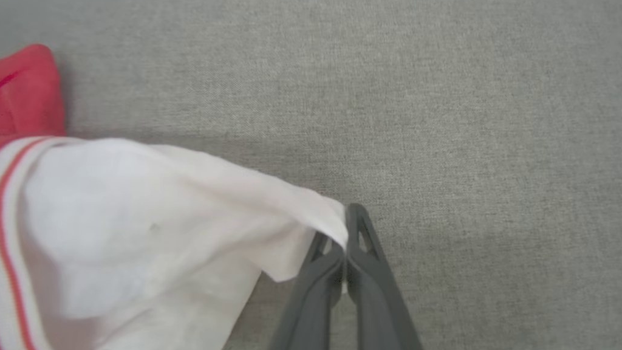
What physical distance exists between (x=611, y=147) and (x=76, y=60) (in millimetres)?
327

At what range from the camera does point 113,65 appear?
7.42 inches

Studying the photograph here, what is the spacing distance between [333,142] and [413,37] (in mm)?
90

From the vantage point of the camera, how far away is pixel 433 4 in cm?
18.9

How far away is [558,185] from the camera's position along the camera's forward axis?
0.147 meters

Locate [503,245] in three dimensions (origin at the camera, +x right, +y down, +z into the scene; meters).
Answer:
(0.093, 0.034, 0.138)

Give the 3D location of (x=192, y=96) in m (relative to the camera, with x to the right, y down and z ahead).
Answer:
(-0.067, -0.045, 0.175)

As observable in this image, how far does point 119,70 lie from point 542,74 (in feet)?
0.854

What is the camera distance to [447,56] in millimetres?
175

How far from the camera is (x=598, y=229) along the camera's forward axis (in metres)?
0.139

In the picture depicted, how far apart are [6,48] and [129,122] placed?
12.2 centimetres

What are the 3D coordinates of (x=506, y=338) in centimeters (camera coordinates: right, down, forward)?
(8.7, 7.3, 12.7)

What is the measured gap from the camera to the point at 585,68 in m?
0.171

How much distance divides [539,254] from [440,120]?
0.083 metres

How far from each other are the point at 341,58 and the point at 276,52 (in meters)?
0.040

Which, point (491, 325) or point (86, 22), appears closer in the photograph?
point (491, 325)

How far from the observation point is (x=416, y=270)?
13.7 centimetres

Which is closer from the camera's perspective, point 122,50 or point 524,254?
point 524,254

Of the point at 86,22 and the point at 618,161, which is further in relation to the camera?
the point at 86,22

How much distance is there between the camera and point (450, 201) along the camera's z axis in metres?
0.146

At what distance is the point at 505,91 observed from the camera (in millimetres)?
166
